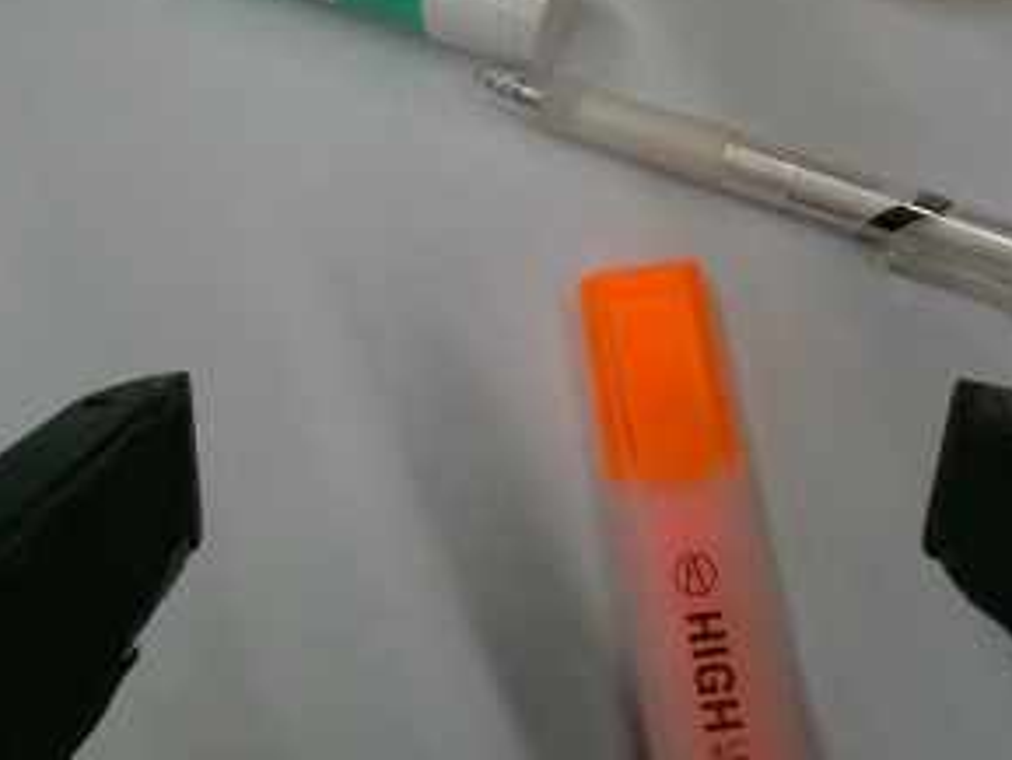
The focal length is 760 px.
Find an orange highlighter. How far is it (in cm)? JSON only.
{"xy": [684, 499], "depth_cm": 13.1}
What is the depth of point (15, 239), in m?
0.170
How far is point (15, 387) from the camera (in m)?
0.162
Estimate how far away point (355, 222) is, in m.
0.162
